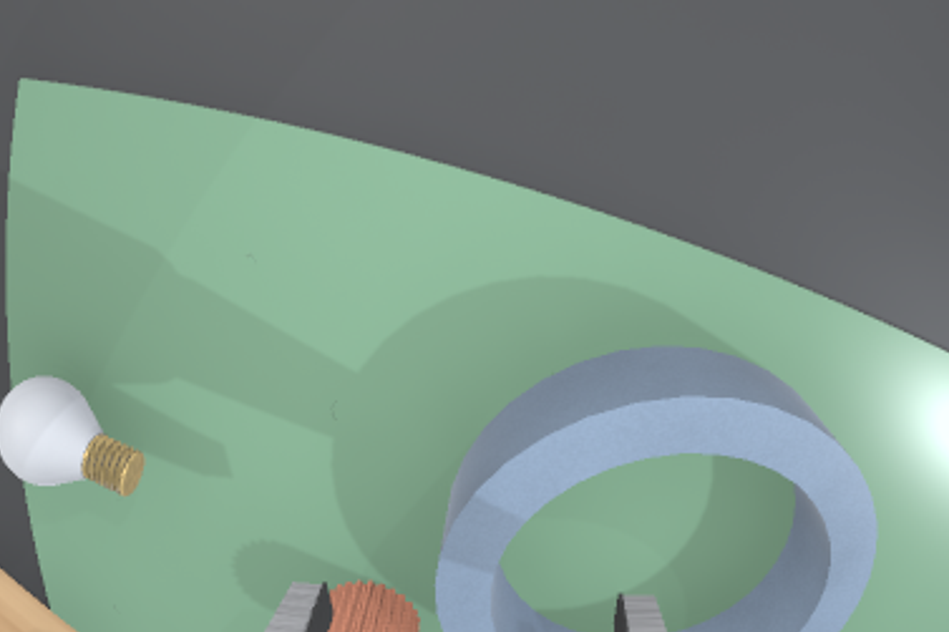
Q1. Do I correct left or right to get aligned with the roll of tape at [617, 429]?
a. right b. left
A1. a.

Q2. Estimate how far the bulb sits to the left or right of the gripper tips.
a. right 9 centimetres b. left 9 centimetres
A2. b.

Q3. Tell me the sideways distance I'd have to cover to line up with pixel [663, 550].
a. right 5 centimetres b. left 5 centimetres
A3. a.

